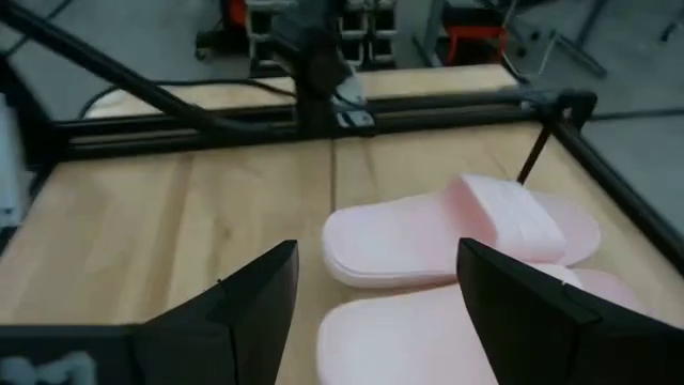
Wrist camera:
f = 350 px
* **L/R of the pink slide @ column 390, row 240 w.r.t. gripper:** Right
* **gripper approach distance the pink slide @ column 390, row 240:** 17.0 centimeters
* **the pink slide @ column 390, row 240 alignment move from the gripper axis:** 3.0 centimeters right and 8.6 centimeters down
